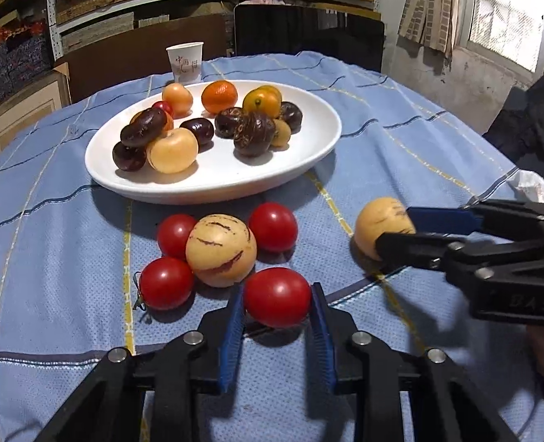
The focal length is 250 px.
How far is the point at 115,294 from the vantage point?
0.135 metres

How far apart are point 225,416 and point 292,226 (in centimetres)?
11.2

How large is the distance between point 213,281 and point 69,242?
0.139 meters

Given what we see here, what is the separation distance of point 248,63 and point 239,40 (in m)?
0.735

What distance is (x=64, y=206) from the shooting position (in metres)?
0.186

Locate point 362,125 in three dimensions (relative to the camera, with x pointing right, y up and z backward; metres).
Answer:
(0.114, 0.122, -0.292)

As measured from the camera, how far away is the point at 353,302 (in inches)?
5.49

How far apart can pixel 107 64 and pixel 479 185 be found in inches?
55.62

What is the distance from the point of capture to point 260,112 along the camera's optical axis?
0.211m

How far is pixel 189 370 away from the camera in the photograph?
0.063 m

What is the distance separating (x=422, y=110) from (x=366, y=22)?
4.384 feet

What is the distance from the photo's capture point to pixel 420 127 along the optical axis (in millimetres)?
311

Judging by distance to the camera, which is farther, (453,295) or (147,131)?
(147,131)

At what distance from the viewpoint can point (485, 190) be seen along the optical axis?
8.69 inches

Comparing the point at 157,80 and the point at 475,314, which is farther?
the point at 157,80

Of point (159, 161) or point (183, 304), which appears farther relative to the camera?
point (159, 161)

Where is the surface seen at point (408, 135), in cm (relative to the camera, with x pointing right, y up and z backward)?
(18.5, 11.8, -29.5)

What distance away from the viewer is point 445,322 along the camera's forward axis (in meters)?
0.124

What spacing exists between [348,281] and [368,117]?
0.788 feet

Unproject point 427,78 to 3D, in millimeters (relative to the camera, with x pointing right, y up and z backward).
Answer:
(968, 902, -1180)

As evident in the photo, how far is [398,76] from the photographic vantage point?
1.372 m

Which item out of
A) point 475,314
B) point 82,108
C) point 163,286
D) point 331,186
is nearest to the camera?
point 475,314

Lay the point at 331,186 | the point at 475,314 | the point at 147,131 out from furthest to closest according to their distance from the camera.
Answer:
the point at 331,186 > the point at 147,131 > the point at 475,314
